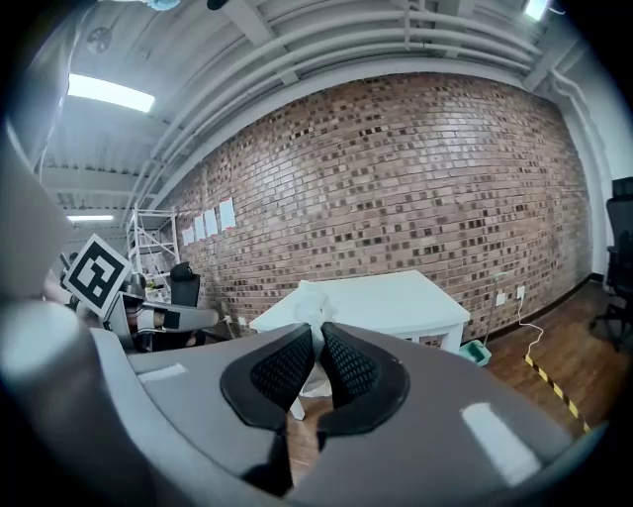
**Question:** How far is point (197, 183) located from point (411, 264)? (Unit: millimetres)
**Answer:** About 2437 millimetres.

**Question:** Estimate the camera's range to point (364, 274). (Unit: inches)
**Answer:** It's 39.2 inches away.

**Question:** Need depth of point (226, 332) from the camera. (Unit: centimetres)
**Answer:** Point (226, 332) sits about 149.6 centimetres away.

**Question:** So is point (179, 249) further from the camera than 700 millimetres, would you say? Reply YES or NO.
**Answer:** YES

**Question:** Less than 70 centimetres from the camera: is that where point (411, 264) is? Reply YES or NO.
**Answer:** NO

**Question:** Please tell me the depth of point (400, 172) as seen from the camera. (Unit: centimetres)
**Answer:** Close to 85.9 centimetres.

